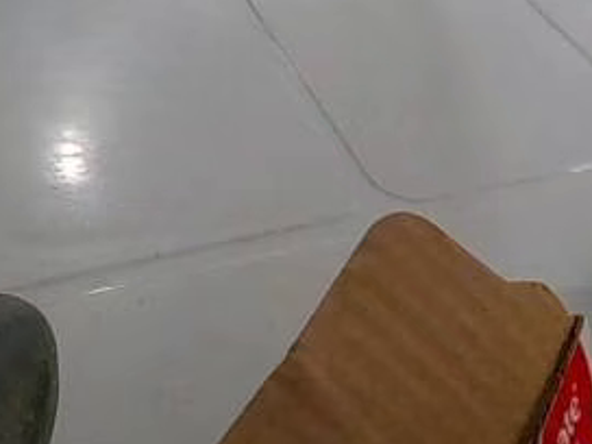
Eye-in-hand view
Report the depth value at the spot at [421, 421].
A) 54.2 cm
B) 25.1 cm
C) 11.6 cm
C) 11.6 cm
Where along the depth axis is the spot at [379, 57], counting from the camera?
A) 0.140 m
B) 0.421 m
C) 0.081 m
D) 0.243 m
D) 0.243 m
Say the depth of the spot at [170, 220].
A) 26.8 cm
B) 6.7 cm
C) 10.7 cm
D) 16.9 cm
D) 16.9 cm
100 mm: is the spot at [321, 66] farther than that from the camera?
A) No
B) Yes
B) Yes
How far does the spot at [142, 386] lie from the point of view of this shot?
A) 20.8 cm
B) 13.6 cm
B) 13.6 cm
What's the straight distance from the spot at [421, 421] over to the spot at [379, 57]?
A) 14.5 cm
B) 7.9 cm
A) 14.5 cm
